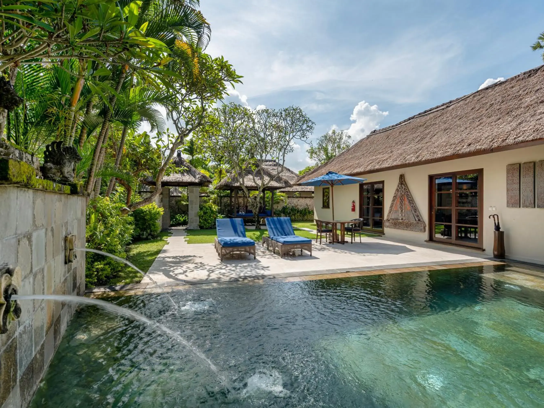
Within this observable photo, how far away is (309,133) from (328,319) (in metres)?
12.7

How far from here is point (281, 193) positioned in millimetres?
21662

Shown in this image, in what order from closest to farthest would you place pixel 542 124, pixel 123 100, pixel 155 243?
1. pixel 123 100
2. pixel 542 124
3. pixel 155 243

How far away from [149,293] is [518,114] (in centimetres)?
985

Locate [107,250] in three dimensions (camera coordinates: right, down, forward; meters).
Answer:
(-3.34, 0.93, 5.69)

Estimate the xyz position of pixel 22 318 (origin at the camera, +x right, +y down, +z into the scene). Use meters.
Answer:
(-1.82, 0.84, 2.04)

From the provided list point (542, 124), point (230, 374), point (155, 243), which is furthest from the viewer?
point (155, 243)

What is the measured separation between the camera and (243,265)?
6796mm

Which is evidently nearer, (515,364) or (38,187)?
(38,187)

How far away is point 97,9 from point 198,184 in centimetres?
1335

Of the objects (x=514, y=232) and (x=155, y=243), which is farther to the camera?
(x=155, y=243)

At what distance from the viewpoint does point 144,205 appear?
10214mm

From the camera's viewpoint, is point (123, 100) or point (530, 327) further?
point (530, 327)

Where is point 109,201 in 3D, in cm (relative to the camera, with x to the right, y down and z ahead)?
(-388, -5, 667)

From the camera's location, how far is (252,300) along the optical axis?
4502 millimetres

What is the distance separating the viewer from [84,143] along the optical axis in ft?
21.4

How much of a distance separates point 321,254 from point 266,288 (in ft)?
11.4

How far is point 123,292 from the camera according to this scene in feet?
15.5

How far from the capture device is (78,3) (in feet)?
4.96

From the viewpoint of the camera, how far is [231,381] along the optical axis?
2.52m

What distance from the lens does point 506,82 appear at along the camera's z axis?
9.75m

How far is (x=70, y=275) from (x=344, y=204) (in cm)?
1364

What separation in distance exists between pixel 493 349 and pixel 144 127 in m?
9.92
